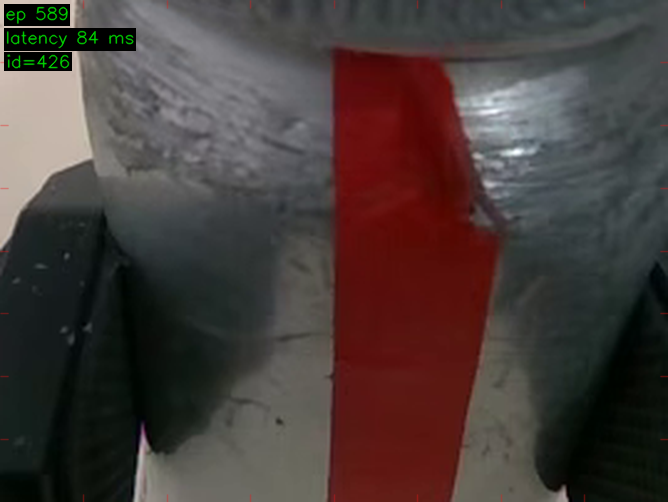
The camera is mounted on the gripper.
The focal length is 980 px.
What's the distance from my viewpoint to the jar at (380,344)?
64 millimetres
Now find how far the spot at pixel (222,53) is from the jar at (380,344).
21 millimetres
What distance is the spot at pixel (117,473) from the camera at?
76 millimetres
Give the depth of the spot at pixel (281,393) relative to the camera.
68 millimetres
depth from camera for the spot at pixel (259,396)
69 millimetres
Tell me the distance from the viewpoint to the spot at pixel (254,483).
76 millimetres
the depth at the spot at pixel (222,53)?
56 millimetres
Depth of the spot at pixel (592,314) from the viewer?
67 millimetres
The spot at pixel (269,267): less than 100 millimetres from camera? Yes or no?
Yes
